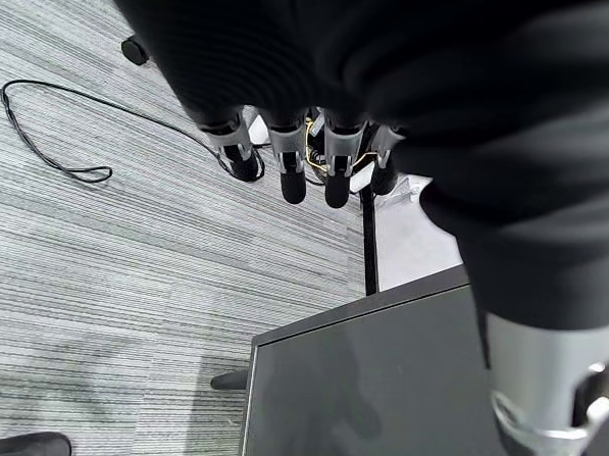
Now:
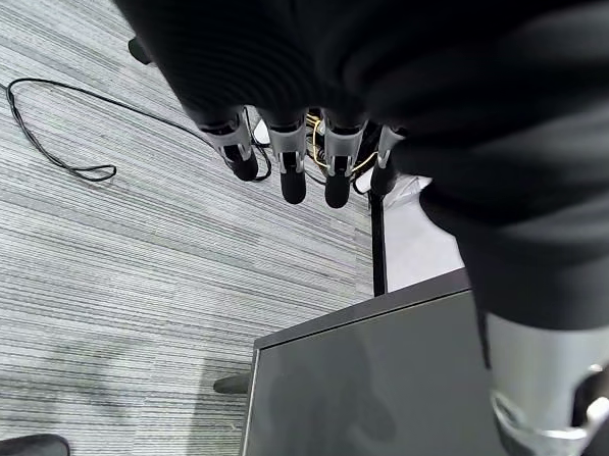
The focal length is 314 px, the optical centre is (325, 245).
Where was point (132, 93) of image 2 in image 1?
[125, 94]
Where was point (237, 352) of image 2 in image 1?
[233, 350]
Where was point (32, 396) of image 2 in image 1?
[32, 395]
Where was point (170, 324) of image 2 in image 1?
[167, 323]
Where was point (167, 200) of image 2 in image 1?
[162, 201]
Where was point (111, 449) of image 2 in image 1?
[112, 445]
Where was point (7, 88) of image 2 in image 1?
[1, 90]
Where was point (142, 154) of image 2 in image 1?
[136, 155]
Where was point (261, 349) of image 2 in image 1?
[259, 346]
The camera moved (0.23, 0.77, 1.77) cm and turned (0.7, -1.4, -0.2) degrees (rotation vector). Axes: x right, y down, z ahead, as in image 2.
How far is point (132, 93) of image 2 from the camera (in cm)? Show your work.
Match in image 1: (125, 94)
Lens distortion: small
Without the rotation = (125, 94) rotated by (-0.7, 1.4, 0.2) degrees = (137, 100)
Parallax in y = 100 - 93 = 7 px, too small to triangulate
Depth by eye: about 69.0 cm
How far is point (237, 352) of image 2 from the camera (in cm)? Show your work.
Match in image 1: (233, 350)
Lens distortion: small
Without the rotation = (233, 350) rotated by (-0.7, 1.4, 0.2) degrees = (241, 353)
Parallax in x = 241 - 237 = 4 px, too small to triangulate
Depth by eye: about 64.4 cm
